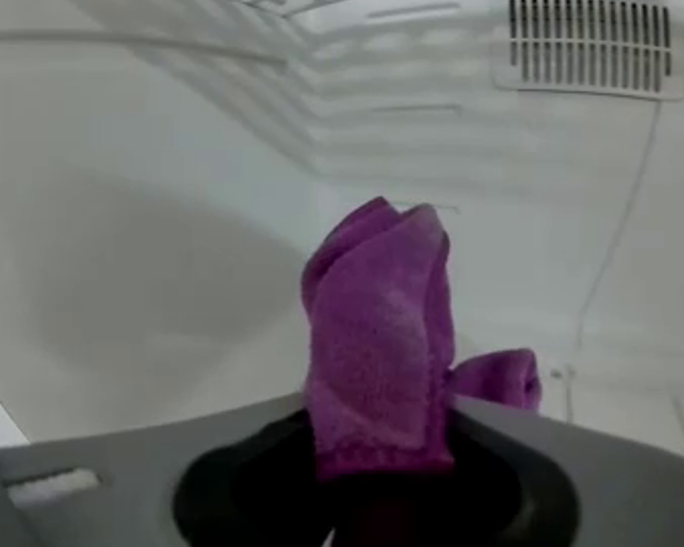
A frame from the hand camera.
how much further is the spot at 106,215 than the spot at 272,420 from the cam
Answer in centimeters.
2.1 centimeters.
How far off is the purple cloth at 377,337 from whoever took this picture in centimeters?
8.7 centimeters.
Of the two, the spot at 310,187 and the spot at 166,260, which one is farther back?
The spot at 310,187.
